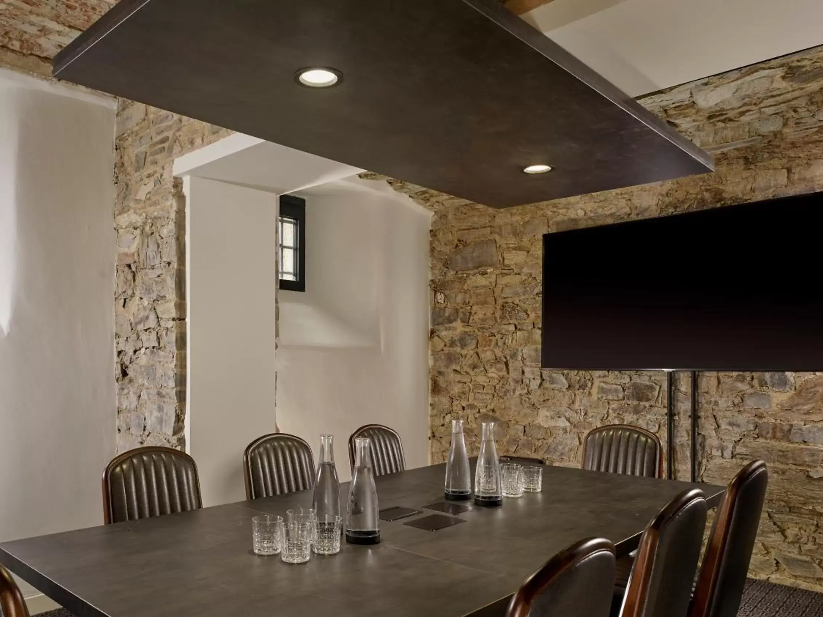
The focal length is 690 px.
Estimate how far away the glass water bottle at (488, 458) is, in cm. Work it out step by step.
Opposite edges: (488, 421), (487, 506)
Physical span ≈ 28.5 cm
Span in pixels = sqrt((488 - 487)^2 + (506 - 421)^2) = 85 px
Depth = focal length * physical span / span in pixels = 690 * 28.5 / 85 = 231.4 cm
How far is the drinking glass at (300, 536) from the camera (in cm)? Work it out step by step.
Opposite edges: (301, 508), (295, 564)
Physical span ≈ 13.6 cm
Span in pixels = sqrt((301 - 295)^2 + (564 - 508)^2) = 56 px
Depth = focal length * physical span / span in pixels = 690 * 13.6 / 56 = 167.6 cm
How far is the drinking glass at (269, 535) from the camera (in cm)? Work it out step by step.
Opposite edges: (266, 514), (266, 556)
Physical span ≈ 10.5 cm
Span in pixels = 556 - 514 = 42 px
Depth = focal length * physical span / span in pixels = 690 * 10.5 / 42 = 172.5 cm
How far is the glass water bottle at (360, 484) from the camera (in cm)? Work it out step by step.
Opposite edges: (362, 437), (362, 544)
Physical span ≈ 28.3 cm
Span in pixels = 544 - 437 = 107 px
Depth = focal length * physical span / span in pixels = 690 * 28.3 / 107 = 182.5 cm
